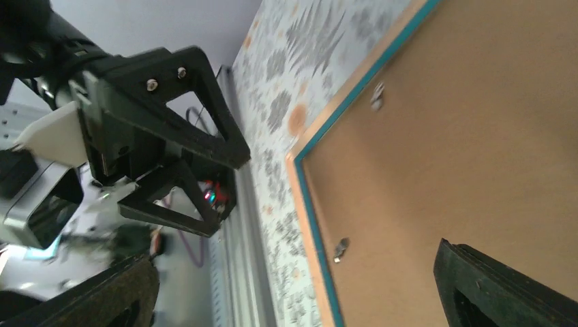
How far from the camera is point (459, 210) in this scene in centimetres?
16.9

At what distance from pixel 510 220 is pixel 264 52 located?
0.453 m

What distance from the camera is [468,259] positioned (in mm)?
78

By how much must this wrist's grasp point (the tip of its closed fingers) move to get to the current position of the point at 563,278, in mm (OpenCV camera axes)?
(115, 14, 30)

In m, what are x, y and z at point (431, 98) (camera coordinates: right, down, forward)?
(0.097, -0.046, 0.200)

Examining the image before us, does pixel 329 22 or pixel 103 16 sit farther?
pixel 103 16

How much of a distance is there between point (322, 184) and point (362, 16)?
6.82 inches

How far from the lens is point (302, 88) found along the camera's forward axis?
366 mm

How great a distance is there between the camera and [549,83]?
0.480 feet

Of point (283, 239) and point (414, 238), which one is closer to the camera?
point (414, 238)

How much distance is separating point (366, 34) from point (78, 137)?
25.4 cm

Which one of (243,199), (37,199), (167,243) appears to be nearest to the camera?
(37,199)

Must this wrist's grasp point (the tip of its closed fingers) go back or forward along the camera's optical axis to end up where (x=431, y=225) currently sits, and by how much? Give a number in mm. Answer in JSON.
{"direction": "forward", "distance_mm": 87}

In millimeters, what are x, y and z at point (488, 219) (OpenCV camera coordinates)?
(105, 28, 154)

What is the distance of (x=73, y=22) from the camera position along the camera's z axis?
579 mm

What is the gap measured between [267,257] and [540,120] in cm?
28.9

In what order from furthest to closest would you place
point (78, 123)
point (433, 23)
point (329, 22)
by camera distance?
point (329, 22)
point (433, 23)
point (78, 123)

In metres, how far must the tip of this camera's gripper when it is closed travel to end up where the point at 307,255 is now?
0.174

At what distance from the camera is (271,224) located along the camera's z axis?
0.360m

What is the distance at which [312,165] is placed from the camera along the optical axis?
0.302 metres

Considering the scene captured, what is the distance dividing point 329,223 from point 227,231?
0.249 metres

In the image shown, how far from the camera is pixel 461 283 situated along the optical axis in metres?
0.082

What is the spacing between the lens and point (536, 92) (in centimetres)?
15.0

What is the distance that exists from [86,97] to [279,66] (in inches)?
12.35

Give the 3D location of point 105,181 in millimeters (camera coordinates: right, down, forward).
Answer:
(-141, 12, 221)

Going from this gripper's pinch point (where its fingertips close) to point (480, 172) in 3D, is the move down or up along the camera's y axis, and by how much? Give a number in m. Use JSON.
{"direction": "up", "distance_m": 0.030}

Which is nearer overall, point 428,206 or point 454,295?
point 454,295
